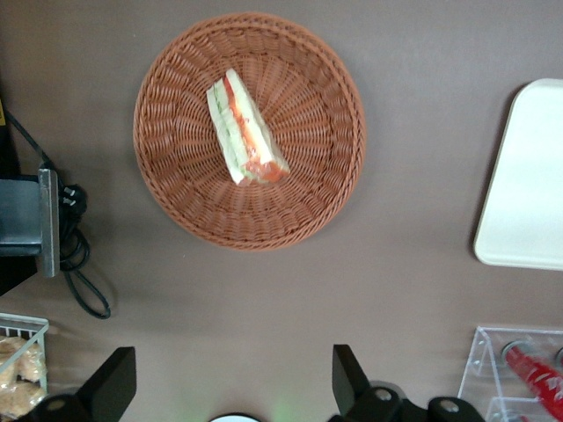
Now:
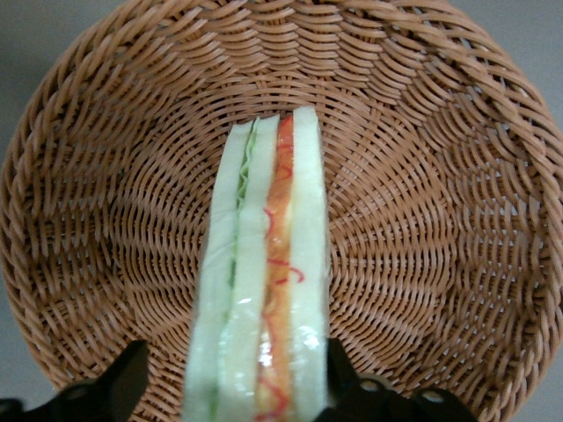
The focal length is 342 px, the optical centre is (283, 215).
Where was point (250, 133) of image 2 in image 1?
[214, 89]
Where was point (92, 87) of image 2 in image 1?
[152, 98]
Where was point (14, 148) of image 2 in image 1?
[135, 133]
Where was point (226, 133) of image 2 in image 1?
[206, 95]
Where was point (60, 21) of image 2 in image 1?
[122, 83]
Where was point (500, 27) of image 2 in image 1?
[293, 0]
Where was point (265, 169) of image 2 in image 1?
[224, 97]
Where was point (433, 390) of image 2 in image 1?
on the gripper
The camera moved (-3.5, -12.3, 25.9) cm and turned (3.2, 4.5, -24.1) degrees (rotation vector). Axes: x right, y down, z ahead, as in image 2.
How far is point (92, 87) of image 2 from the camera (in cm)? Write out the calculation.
Same point in image 1: (152, 98)
Lens distortion: small
Without the rotation = (152, 98) rotated by (-3.2, -4.5, 24.1) degrees = (181, 67)
Disparity in x = 181 - 92 = 89 px
Pixels from centre = 181 - 283 = -102 px
Depth = (focal length * move right - pixels from centre * move ahead) / disparity = (342 * (-3.5) - (-102) * 25.9) / 89 = (-1197 - (-2641.8)) / 89 = 1444.8 / 89 = 16.2 cm
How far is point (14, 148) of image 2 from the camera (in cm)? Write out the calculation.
Same point in image 1: (135, 133)
Lens distortion: small
Without the rotation = (135, 133) rotated by (-3.2, -4.5, 24.1) degrees = (150, 91)
Disparity in x = 150 - 14 = 136 px
Pixels from centre = 150 - 283 = -133 px
Depth = (focal length * move right - pixels from centre * move ahead) / disparity = (342 * (-3.5) - (-133) * 25.9) / 136 = (-1197 - (-3444.7)) / 136 = 2247.7 / 136 = 16.5 cm
